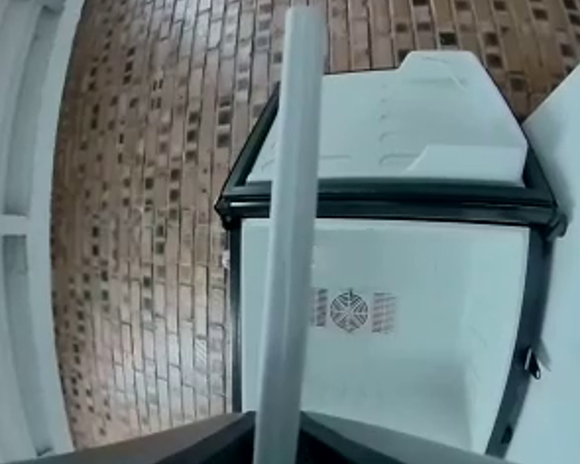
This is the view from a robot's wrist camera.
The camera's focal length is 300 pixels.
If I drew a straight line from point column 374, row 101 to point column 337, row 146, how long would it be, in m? Looks like 0.148 metres.
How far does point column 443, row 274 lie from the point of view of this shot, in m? Maybe 0.556 metres.
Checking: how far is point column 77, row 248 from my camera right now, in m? Its depth is about 1.127 metres.
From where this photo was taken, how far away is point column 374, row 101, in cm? The camera is 51.9 centimetres from point column 374, row 101.
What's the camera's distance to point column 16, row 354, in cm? Around 133.0 centimetres.
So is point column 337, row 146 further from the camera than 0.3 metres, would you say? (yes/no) yes
